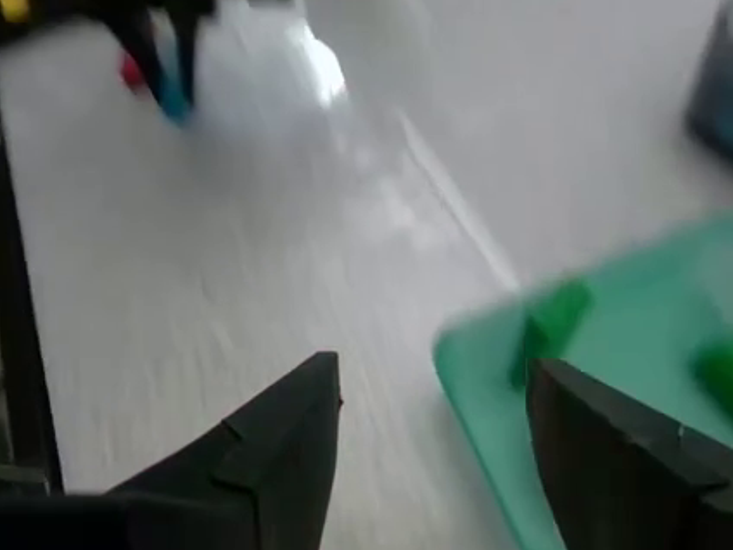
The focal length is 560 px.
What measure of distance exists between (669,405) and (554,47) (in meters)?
0.278

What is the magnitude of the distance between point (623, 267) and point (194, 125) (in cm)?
33.2

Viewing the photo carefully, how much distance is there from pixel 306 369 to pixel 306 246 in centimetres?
29.0

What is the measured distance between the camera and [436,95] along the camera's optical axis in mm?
423

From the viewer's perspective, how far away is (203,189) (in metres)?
0.417

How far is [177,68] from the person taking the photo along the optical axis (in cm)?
41.3

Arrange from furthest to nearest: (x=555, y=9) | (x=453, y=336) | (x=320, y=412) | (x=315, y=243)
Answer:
(x=555, y=9)
(x=315, y=243)
(x=453, y=336)
(x=320, y=412)

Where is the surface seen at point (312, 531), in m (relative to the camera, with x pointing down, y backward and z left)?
(0.038, -0.083, 0.008)

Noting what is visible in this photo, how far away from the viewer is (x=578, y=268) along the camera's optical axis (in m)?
0.348

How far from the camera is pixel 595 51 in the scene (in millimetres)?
419

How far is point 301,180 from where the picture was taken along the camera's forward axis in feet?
1.337

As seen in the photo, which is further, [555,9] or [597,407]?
[555,9]

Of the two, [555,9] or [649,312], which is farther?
[555,9]

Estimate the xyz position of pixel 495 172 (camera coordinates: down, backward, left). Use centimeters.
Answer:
(-7.1, -38.7, -9.0)

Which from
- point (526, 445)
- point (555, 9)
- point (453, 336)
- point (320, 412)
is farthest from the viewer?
point (555, 9)

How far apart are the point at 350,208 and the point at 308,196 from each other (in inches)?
1.28

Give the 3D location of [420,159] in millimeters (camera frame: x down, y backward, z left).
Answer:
(-82, -400, -39)

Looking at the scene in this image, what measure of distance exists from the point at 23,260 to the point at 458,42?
367 millimetres

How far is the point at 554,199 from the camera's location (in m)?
0.371

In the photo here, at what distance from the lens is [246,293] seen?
0.376 m

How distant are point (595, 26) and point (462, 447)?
33.6cm

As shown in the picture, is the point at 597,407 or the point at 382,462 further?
the point at 382,462

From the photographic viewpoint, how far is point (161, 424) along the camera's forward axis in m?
0.346
